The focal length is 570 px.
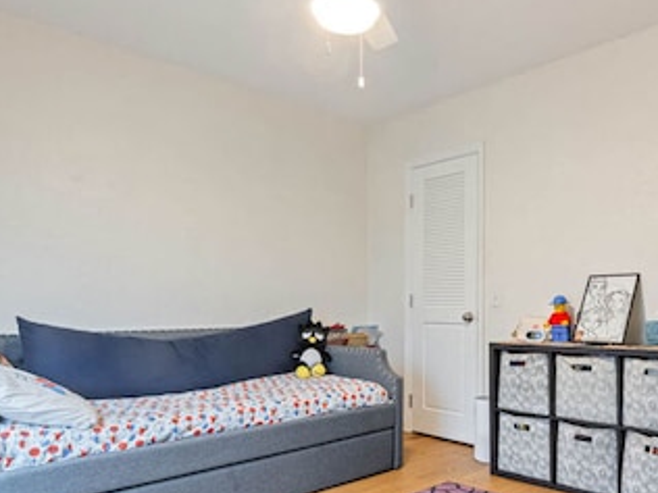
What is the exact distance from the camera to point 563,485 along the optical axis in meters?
2.77

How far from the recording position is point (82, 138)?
11.4ft

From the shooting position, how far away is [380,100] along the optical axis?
4.23 metres

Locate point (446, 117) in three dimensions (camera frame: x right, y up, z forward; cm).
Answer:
(88, 93, 414)

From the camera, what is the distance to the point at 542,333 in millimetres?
3218

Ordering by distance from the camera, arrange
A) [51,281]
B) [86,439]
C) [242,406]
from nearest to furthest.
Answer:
[86,439] → [242,406] → [51,281]

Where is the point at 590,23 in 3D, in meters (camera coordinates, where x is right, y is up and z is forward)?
(1.40, 1.18, 2.97)

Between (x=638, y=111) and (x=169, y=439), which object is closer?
(x=169, y=439)

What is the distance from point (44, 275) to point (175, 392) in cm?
94

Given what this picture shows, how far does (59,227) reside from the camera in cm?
335

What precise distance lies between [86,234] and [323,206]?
171 centimetres

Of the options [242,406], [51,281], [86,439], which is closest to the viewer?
[86,439]

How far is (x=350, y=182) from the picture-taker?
4677 millimetres

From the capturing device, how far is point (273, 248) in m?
4.18

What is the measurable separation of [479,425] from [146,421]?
196 centimetres

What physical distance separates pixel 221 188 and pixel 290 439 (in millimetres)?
1846

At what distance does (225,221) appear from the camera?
397 centimetres

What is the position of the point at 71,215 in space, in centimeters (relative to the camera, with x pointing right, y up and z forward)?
(-140, 16, 340)

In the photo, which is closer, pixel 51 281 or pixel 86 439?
pixel 86 439

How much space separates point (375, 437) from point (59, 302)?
190 cm

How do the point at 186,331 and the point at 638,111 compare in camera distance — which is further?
the point at 186,331

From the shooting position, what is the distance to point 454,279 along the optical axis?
4.00 meters

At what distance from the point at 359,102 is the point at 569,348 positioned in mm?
2381
